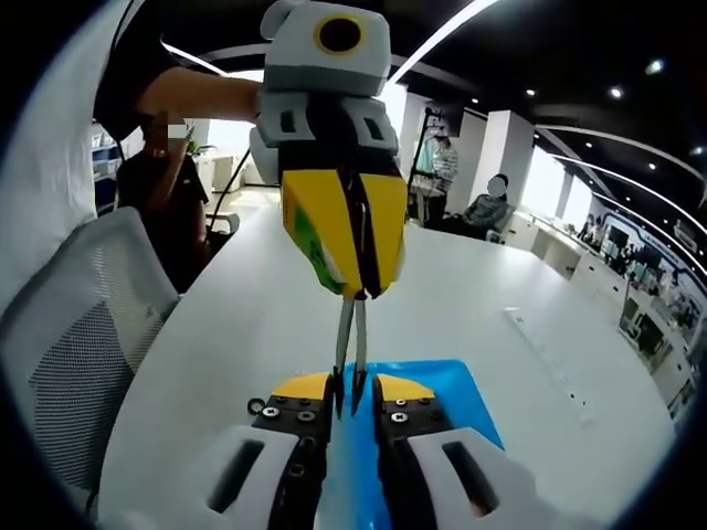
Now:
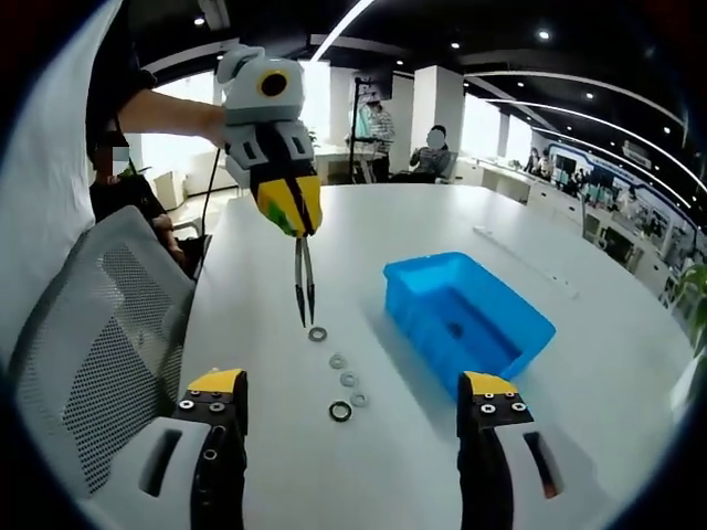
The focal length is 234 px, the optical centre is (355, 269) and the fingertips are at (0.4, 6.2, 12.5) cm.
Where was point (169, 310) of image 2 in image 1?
[143, 320]
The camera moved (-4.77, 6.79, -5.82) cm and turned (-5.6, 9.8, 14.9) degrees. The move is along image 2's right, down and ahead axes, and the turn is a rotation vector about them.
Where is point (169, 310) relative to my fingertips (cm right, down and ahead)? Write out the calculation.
Same point in image 1: (143, 320)
Lens distortion: too large to triangulate
Depth by eye ~ 22.5 cm
Right of the camera ~ -23.7 cm
Down from the camera ~ 5.2 cm
Offset = (right, down, depth) - fingertips = (-23.7, 5.2, 22.5) - (0.4, 6.2, 12.5) = (-24.1, -1.0, 10.0) cm
If I closed now, would that point be between the fingertips? no
